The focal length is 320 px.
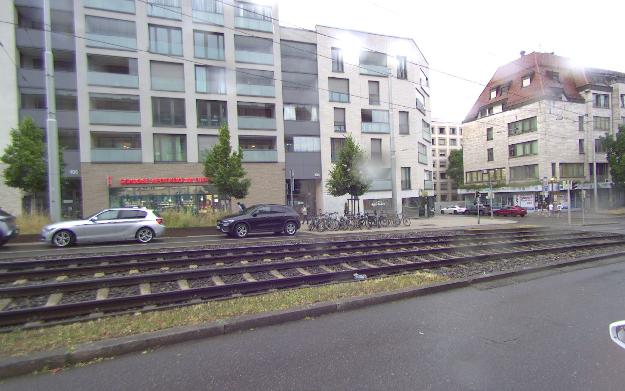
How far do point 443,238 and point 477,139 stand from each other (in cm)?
4652

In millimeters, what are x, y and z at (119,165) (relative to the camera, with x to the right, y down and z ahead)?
(-15390, -2486, 25276)

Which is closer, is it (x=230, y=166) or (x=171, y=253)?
(x=171, y=253)

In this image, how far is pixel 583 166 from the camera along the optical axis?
45.8 meters

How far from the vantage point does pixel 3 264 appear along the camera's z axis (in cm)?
750

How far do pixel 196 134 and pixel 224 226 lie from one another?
14.9 meters

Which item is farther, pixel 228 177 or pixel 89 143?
pixel 89 143

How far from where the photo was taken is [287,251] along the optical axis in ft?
31.0

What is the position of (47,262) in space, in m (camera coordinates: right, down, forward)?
(-6.60, 1.54, 7.91)

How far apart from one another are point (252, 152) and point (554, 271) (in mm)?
25126

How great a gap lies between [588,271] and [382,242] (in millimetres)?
5624

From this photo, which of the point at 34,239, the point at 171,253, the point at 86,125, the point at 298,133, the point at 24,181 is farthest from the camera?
the point at 298,133

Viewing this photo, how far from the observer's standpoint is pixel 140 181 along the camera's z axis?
84.5ft

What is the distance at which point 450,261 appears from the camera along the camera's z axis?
8290 millimetres

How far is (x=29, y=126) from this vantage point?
17.7 m

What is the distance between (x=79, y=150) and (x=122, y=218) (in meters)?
15.7

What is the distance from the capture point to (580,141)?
45641 mm

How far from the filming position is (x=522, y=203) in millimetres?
46095

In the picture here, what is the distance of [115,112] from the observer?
25.1 metres

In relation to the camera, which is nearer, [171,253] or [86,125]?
[171,253]

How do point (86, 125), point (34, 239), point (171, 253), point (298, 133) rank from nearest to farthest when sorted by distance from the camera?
point (171, 253) < point (34, 239) < point (86, 125) < point (298, 133)

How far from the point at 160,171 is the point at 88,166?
503cm

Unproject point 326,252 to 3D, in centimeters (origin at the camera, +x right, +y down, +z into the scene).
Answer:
(36, 163, 990)
